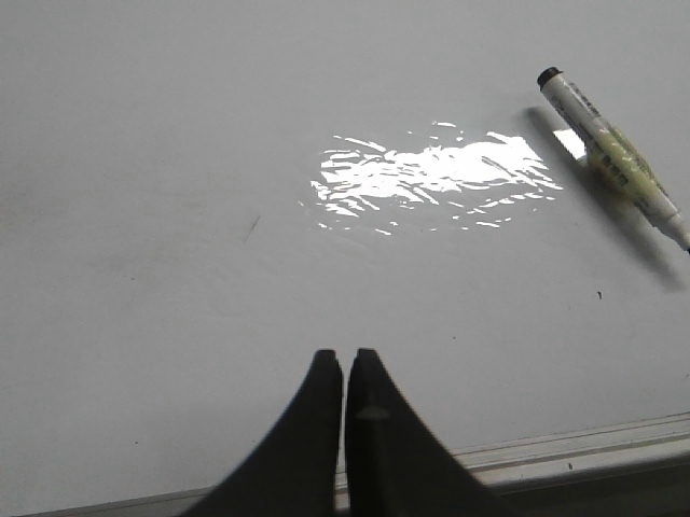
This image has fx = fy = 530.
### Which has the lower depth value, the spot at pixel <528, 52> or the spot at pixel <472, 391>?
the spot at pixel <472, 391>

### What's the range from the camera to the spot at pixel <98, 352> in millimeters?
257 mm

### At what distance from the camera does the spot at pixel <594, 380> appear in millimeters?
256 mm

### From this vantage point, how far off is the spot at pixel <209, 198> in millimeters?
292 mm

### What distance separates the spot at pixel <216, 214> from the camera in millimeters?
288 mm

